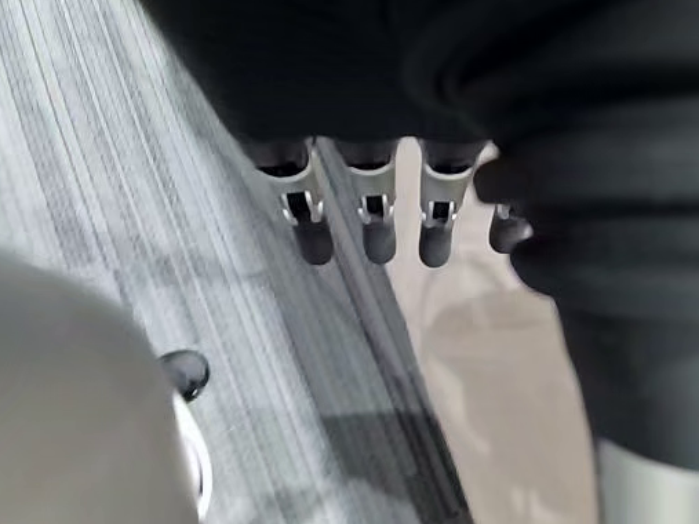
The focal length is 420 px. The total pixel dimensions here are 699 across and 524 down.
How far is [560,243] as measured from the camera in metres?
0.059

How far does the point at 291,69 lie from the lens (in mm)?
75

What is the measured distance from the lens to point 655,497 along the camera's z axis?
5.7 cm

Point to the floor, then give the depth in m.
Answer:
(82, 152), 0.572 m

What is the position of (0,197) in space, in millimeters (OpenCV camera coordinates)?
(-403, -73, 540)

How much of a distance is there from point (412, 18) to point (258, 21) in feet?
0.078

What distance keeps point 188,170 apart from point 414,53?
1.863ft

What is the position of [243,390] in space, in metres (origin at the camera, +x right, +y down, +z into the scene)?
(-0.126, 0.156, 0.511)

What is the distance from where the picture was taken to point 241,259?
21.75 inches

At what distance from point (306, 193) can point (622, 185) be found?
10.6 centimetres

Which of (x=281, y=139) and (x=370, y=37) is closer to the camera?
(x=370, y=37)

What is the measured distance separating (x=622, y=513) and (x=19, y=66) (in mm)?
754

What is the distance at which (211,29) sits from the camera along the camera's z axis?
0.070 meters

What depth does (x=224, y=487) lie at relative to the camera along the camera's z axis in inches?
19.02

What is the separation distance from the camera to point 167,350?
0.514 m

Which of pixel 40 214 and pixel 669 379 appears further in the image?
pixel 40 214

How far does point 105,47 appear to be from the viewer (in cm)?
61.1

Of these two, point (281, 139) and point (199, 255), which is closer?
point (281, 139)
